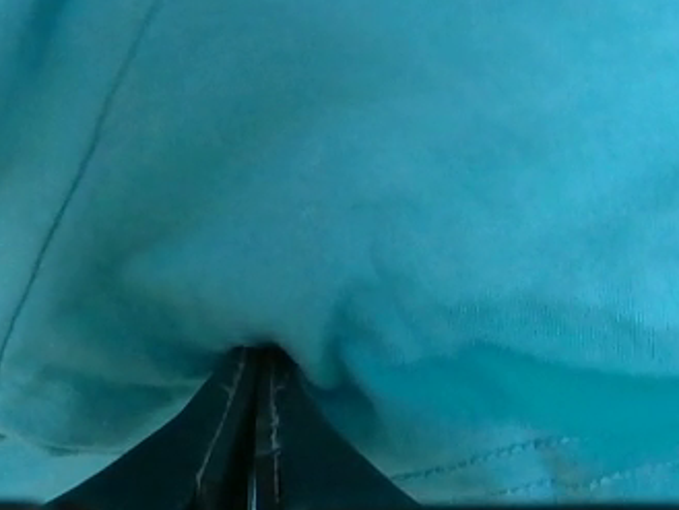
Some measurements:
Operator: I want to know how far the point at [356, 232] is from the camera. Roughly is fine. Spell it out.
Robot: Thirteen centimetres
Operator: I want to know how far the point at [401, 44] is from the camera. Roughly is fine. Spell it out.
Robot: Twelve centimetres
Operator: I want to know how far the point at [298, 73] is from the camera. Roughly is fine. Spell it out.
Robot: Twelve centimetres
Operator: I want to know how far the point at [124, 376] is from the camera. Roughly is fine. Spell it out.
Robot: Fifteen centimetres
